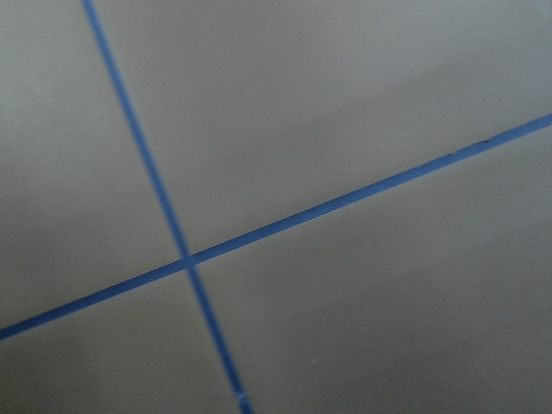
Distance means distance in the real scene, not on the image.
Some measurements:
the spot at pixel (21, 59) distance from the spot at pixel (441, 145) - 0.415 m
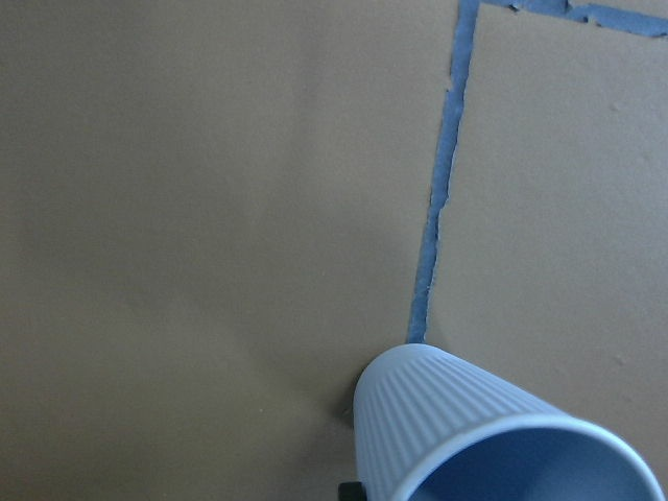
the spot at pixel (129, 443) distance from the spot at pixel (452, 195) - 0.191 m
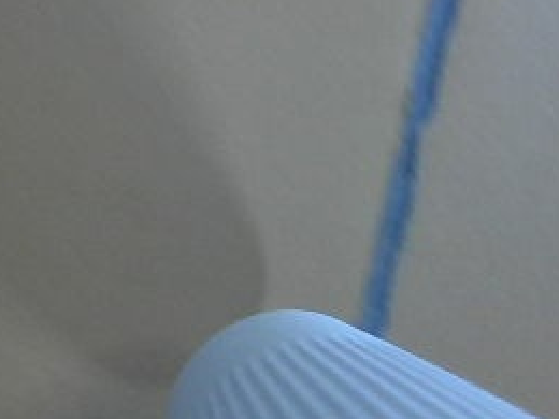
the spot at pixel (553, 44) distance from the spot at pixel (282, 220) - 0.094 m
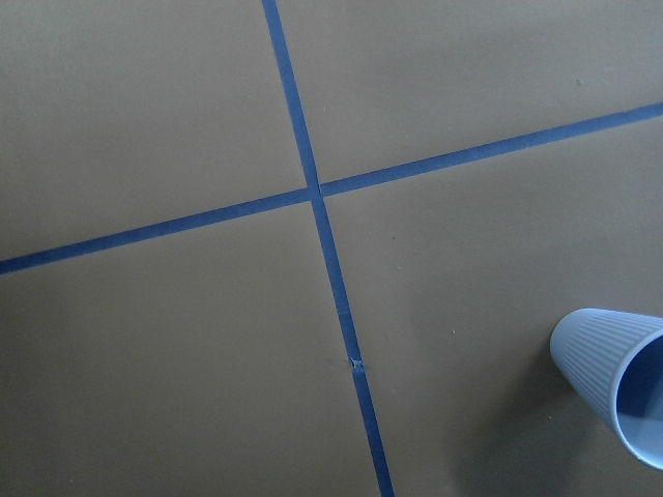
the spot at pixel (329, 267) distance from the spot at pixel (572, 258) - 0.180 m
